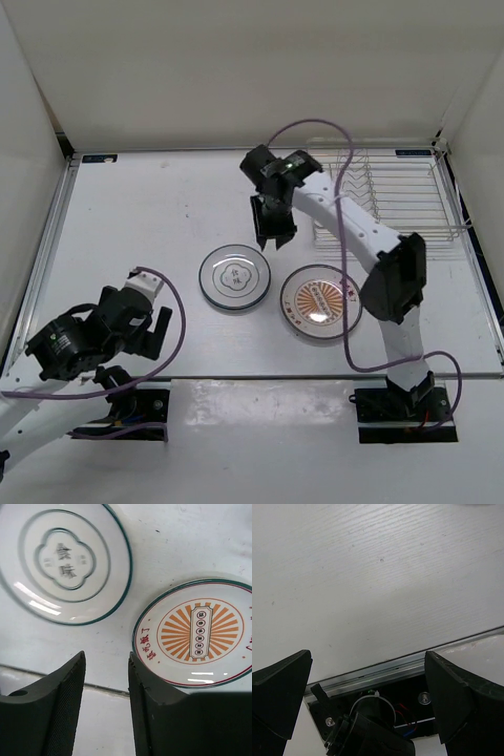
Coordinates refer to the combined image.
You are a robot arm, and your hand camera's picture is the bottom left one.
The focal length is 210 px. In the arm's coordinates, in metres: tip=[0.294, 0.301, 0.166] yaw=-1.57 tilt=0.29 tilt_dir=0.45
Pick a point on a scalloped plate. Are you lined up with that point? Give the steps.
Scalloped plate: at (60, 559)
Spot straight below the gripper: (126, 577)
Gap right in the picture ≈ -0.088 m
Gap up in the picture ≈ 0.020 m
Picture right, in the arm's axes = (cos(yaw), sin(yaw)) = (cos(-1.57), sin(-1.57)) = (0.001, -1.000)
Picture up, in the arm's axes = (-sin(yaw), cos(yaw)) = (1.000, 0.001)
Move = gap right * picture right + gap up * picture up = -0.088 * (0.001, -1.000) + 0.020 * (1.000, 0.001) = (0.020, 0.088) m
Target = tip + move = (0.294, 0.301) + (0.020, 0.088) = (0.314, 0.389) m
Length of the move = sqrt(0.020^2 + 0.088^2) = 0.090 m
Lined up (within 0.02 m)? 0.090 >= 0.02, so no
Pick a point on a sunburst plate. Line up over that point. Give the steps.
Sunburst plate: at (204, 632)
Spot straight below the gripper: (126, 577)
Gap right in the picture ≈ 0.124 m
Gap up in the picture ≈ -0.082 m
Picture right, in the arm's axes = (cos(yaw), sin(yaw)) = (cos(-1.57), sin(-1.57)) = (0.001, -1.000)
Picture up, in the arm's axes = (-sin(yaw), cos(yaw)) = (1.000, 0.001)
Move = gap right * picture right + gap up * picture up = 0.124 * (0.001, -1.000) + (-0.082) * (1.000, 0.001) = (-0.082, -0.124) m
Target = tip + move = (0.294, 0.301) + (-0.082, -0.124) = (0.212, 0.177) m
Length of the move = sqrt((-0.082)^2 + (-0.124)^2) = 0.149 m
Lined up before the move (within 0.02 m)? 0.149 >= 0.02, so no
